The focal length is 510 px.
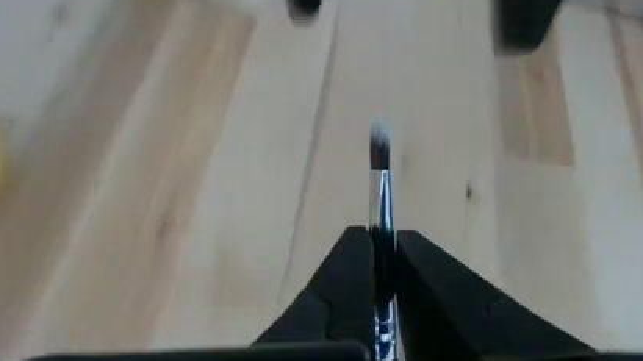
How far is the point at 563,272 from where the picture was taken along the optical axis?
0.218 m

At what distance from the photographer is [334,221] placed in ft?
0.733

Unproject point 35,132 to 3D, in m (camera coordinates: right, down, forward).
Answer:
(-0.130, -0.022, 0.236)

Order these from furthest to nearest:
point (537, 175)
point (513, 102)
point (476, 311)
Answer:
point (513, 102), point (537, 175), point (476, 311)

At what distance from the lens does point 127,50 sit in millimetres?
266

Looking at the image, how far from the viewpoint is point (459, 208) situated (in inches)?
9.10

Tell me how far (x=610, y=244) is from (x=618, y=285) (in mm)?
20

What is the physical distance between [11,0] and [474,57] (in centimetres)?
25.7

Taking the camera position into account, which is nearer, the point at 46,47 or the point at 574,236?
the point at 574,236

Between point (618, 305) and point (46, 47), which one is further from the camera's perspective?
point (46, 47)

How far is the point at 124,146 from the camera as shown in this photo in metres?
0.236

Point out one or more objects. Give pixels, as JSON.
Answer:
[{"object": "thin dark paintbrush", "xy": [377, 193]}]

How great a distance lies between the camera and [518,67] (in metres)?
0.282

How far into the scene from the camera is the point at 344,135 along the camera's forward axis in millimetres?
248

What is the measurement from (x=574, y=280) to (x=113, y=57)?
24.7cm

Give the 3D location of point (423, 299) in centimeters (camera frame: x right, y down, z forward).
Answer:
(1.6, 1.9, 7.9)

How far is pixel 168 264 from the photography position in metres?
0.208

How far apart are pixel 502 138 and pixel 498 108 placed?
0.020 m
